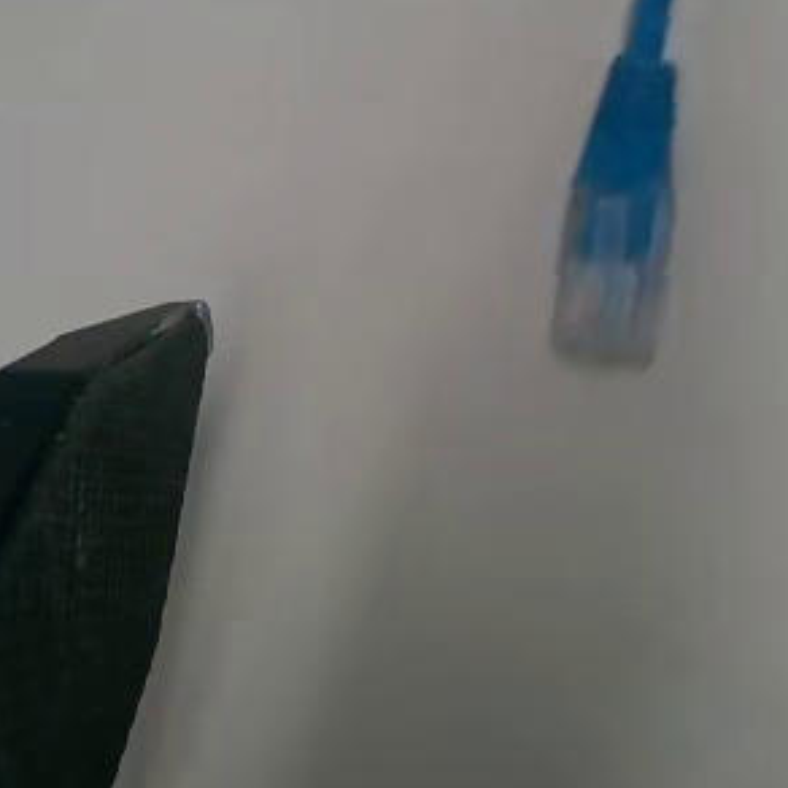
breadth of the small plug at pixel x=613, y=257: 1.2 cm
sensor-to-small plug at pixel x=613, y=257 distance: 12.7 cm
